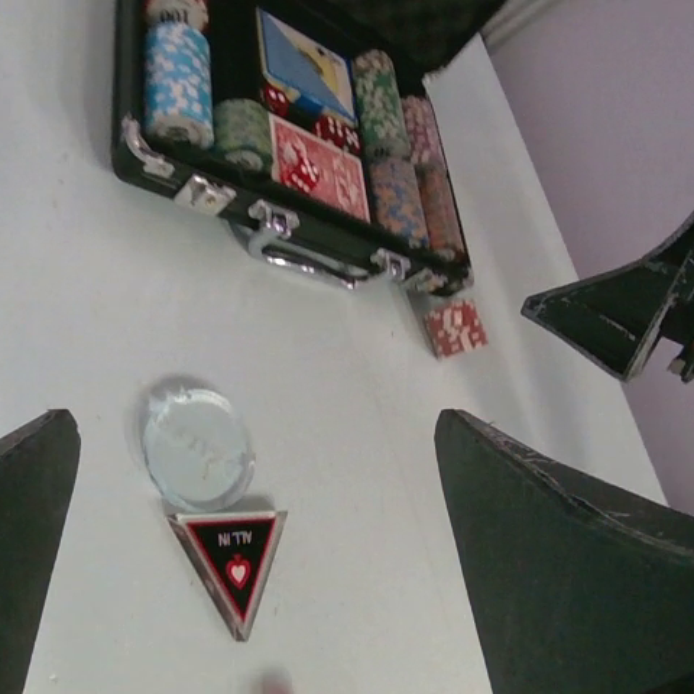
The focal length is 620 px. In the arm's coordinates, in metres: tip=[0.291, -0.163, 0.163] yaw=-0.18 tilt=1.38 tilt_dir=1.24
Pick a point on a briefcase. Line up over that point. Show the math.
Briefcase: pixel (327, 191)
Going straight down, the gripper lands at: (30, 520)
Error right in the picture: about 0.157 m
Error up in the picture: about 0.233 m
Picture right, in the arm's axes = (cos(yaw), sin(yaw)) = (cos(-0.18), sin(-0.18)) = (0.984, -0.179)
Picture up, in the arm's axes = (-sin(yaw), cos(yaw)) = (0.179, 0.984)
Move = error right * picture right + error up * picture up = 0.157 * (0.984, -0.179) + 0.233 * (0.179, 0.984) = (0.196, 0.201) m
New position = tip + move = (0.291, -0.163) + (0.196, 0.201) = (0.487, 0.038) m
Length of the move = sqrt(0.196^2 + 0.201^2) = 0.281 m
Lined up before the move (within 0.02 m)? 0.281 >= 0.02, so no
